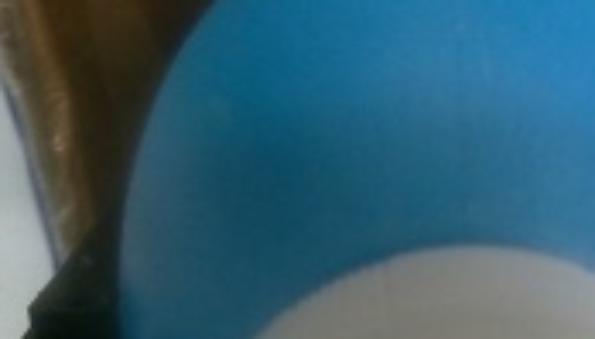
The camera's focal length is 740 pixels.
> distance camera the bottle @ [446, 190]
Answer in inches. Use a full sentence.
The bottle @ [446, 190] sits 3 inches from the camera.
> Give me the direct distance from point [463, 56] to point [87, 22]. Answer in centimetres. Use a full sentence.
Point [87, 22] lies at a distance from point [463, 56] of about 6 centimetres.
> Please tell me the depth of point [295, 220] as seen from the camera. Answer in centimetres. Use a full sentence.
Measured from the camera, point [295, 220] is 8 centimetres away.
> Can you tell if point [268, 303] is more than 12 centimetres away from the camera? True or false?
false
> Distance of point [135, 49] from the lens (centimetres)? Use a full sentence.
The camera sees point [135, 49] at a depth of 14 centimetres.
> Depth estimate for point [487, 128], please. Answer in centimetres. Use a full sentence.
Point [487, 128] has a depth from the camera of 8 centimetres.
